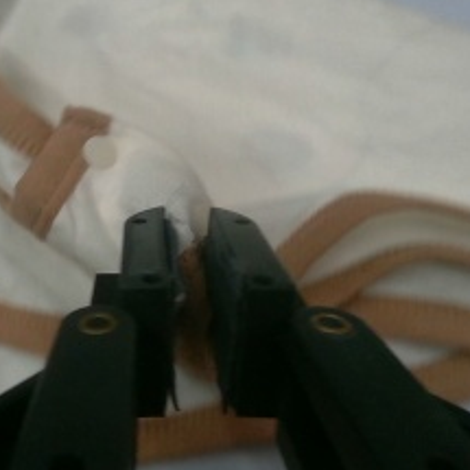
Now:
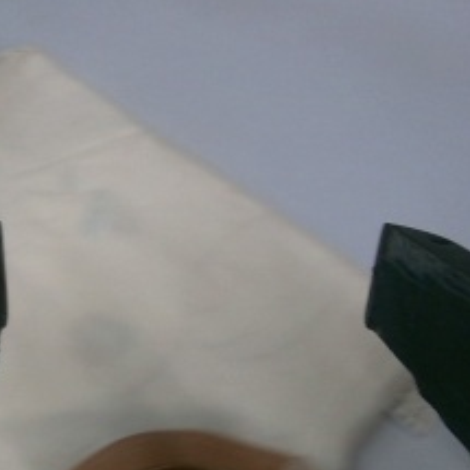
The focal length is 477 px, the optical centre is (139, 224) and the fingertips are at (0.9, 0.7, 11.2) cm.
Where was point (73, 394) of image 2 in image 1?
[258, 195]
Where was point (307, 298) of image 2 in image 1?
out of view
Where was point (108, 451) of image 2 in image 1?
[318, 218]
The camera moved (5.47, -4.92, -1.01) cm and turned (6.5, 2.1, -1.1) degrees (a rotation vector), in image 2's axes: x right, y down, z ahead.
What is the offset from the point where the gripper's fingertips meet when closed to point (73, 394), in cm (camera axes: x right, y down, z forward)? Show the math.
In image 1: (258, 195)
Lens distortion: small
With the camera's turn undone = (258, 195) rotated by (-6.5, -2.1, 1.1) degrees = (240, 251)
Parallax in x = 240 - 73 = 167 px
Pixels from centre = 240 - 139 = 101 px
Depth = (focal length × move right - pixels from centre × move ahead) / parallax = (477 × 5.47 - 101 × (-1.01)) / 167 = (2609.19 - (-102.01)) / 167 = 2711.2 / 167 = 16.2 cm
Right of the camera = (x - centre x) × depth / focal length = (73 - 139) × 16.2 / 477 = -2.2 cm
Down from the camera = (y - centre y) × depth / focal length = (394 - 224) × 16.2 / 477 = 5.8 cm
Offset = (right, down, depth) - fingertips = (-2.2, 5.8, 16.2) - (0.9, 0.7, 11.2) = (-3.1, 5.1, 5.0) cm
Between the fingers? no
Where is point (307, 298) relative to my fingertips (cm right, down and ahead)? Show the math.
In image 1: out of view, so can't triangulate
Depth by eye ≈ 17.4 cm
Right of the camera = (x - centre x) × depth / focal length = (307 - 139) × 17.4 / 477 = 6.1 cm
Down from the camera = (y - centre y) × depth / focal length = (298 - 224) × 17.4 / 477 = 2.7 cm
Offset = (right, down, depth) - fingertips = (6.1, 2.7, 17.4) - (0.9, 0.7, 11.2) = (5.2, 2.0, 6.2) cm
Between the fingers? no
